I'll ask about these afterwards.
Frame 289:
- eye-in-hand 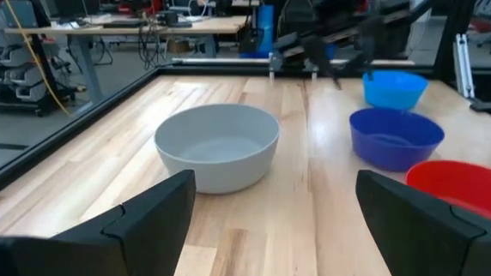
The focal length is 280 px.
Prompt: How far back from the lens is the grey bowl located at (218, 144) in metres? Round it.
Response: 0.43 m.

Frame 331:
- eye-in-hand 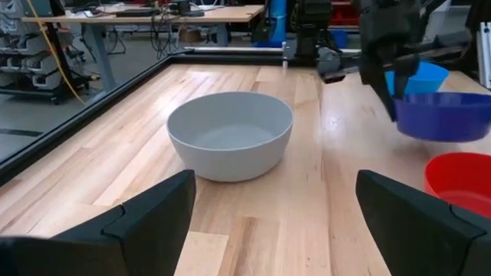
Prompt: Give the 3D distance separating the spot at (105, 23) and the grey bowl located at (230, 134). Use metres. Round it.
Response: 2.07 m.

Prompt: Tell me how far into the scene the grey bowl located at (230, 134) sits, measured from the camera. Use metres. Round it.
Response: 0.42 m.

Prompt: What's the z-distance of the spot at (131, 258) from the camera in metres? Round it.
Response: 0.06 m.

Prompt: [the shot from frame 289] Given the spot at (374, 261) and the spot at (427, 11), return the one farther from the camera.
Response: The spot at (427, 11).

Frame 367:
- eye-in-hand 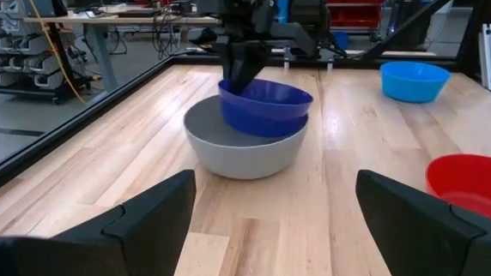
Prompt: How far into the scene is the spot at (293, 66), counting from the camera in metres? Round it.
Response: 0.71 m.

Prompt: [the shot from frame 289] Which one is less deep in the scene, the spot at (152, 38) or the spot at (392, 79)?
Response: The spot at (392, 79).

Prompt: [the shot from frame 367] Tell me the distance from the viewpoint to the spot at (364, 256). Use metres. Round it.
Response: 0.24 m.

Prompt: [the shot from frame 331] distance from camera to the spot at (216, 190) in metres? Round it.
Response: 0.32 m.

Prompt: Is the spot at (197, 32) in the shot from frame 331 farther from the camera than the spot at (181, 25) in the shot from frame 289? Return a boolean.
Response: True

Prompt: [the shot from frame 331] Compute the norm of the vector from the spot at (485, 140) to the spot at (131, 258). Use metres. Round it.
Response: 0.50 m.

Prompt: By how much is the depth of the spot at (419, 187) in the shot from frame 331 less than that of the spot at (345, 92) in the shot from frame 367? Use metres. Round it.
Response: 0.25 m.

